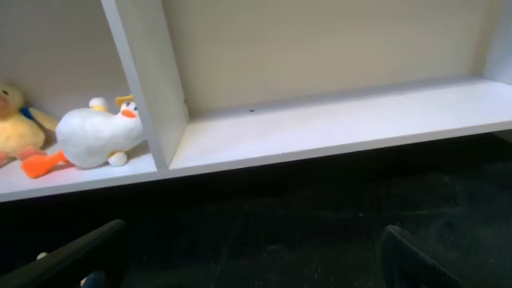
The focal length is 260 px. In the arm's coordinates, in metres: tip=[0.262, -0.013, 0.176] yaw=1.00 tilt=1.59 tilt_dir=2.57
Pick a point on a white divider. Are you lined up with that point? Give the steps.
White divider: at (136, 16)
Where the gripper would land if it went straight down: below the image
Offset right in the image ~ -0.126 m
Offset up in the image ~ 0.250 m
Image right, in the arm's axes = (cos(yaw), sin(yaw)) = (cos(1.00), sin(1.00)) = (0.540, 0.841)
Image up, in the arm's axes = (-sin(yaw), cos(yaw)) = (-0.841, 0.540)
Move = offset right * image right + offset up * image up = -0.126 * (0.540, 0.841) + 0.250 * (-0.841, 0.540) = (-0.278, 0.029) m
Target = tip + move = (0.262, -0.013) + (-0.278, 0.029) = (-0.016, 0.016) m
Length of the move = sqrt((-0.278)**2 + 0.029**2) = 0.280 m
Lined up (within 0.02 m)? 0.280 >= 0.02, so no
